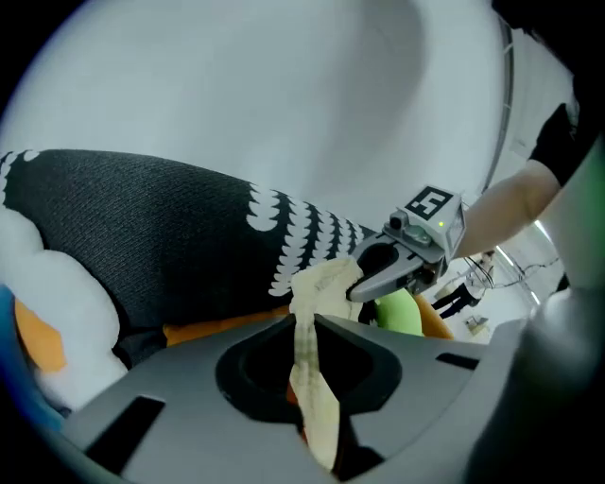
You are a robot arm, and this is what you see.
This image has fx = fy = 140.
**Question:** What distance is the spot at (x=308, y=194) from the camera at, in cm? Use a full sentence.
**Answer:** Seen from the camera, the spot at (x=308, y=194) lies at a depth of 27.5 cm.

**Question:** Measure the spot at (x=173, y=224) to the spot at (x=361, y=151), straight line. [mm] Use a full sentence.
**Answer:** From the spot at (x=173, y=224) to the spot at (x=361, y=151) it is 346 mm.

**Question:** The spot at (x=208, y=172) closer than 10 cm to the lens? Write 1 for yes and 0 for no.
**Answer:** 0

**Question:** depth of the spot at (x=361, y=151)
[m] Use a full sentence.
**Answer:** From the viewpoint of this photo, the spot at (x=361, y=151) is 0.255 m away.

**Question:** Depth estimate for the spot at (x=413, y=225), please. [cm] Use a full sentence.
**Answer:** The distance from the camera to the spot at (x=413, y=225) is 16.4 cm.

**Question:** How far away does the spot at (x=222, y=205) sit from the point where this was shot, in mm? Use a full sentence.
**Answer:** The depth of the spot at (x=222, y=205) is 166 mm.

